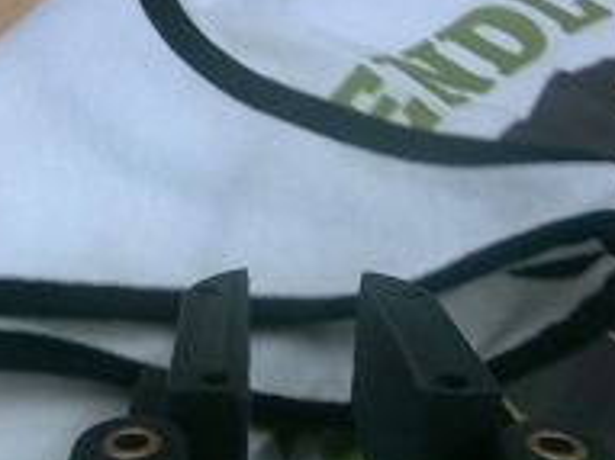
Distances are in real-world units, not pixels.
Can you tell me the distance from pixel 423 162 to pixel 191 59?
0.06m

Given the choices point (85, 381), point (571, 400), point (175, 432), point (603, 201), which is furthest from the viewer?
point (603, 201)

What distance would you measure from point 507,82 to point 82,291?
11.9 cm

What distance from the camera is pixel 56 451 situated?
0.363ft

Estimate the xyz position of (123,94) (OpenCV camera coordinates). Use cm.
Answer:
(-4.3, -3.1, 16.0)

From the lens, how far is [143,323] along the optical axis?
109mm

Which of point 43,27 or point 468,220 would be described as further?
point 43,27

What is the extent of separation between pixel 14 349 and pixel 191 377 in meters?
0.04

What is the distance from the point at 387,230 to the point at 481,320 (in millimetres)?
25

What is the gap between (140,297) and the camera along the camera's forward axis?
0.11 meters

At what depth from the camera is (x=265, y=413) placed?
0.10 meters

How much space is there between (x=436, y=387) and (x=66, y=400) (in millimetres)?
57

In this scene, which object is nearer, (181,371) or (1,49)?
(181,371)

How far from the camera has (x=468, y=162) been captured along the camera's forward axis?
0.15 m

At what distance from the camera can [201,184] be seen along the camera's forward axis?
5.79 inches

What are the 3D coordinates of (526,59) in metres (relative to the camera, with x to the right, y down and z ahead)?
(0.054, -0.043, 0.185)

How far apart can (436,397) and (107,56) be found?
0.13 metres

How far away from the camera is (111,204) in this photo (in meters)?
0.14

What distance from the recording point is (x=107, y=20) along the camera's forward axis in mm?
173

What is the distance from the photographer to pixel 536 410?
0.12 meters

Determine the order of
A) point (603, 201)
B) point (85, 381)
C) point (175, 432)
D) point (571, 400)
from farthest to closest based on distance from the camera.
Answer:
point (603, 201)
point (571, 400)
point (85, 381)
point (175, 432)

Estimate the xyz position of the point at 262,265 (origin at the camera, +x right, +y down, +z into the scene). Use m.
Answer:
(-0.009, 0.007, 0.132)

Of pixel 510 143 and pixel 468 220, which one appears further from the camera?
pixel 510 143
